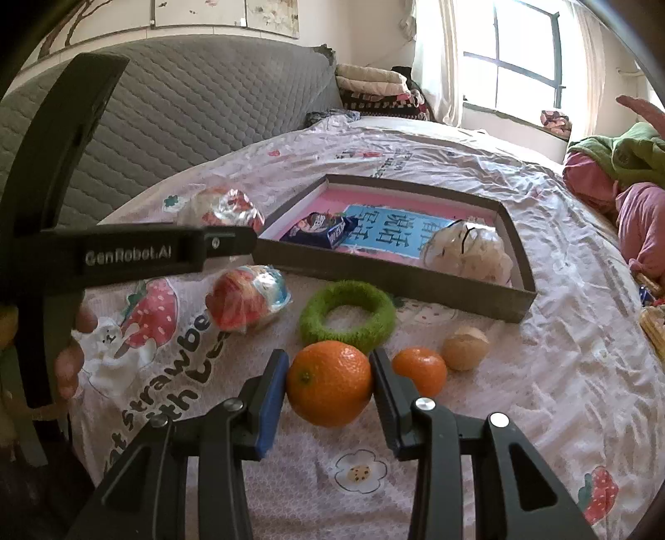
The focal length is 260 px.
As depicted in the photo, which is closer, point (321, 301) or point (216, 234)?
point (216, 234)

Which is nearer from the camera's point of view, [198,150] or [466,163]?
[466,163]

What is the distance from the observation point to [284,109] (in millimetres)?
1005

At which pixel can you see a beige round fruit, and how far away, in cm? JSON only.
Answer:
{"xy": [466, 347], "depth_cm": 15.3}

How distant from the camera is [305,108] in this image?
113.0 cm

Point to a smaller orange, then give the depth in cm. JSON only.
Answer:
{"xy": [420, 370], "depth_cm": 14.2}

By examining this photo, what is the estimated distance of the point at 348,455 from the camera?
0.13 meters

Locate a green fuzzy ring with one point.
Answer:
(347, 318)

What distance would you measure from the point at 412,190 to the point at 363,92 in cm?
164.8

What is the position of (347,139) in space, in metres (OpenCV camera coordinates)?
(0.054, -0.485, 0.713)

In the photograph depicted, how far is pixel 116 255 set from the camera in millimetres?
62

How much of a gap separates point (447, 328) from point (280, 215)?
0.24 m

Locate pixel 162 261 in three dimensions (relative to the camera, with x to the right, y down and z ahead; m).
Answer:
(-0.061, -0.011, 0.078)

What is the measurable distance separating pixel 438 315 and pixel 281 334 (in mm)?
134

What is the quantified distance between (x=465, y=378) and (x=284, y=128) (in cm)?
125.9

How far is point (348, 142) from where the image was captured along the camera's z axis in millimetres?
678

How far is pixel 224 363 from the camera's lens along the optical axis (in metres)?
0.18

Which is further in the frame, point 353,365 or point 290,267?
point 290,267

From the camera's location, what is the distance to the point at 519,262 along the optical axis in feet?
0.75

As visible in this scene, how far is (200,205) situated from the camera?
141 mm
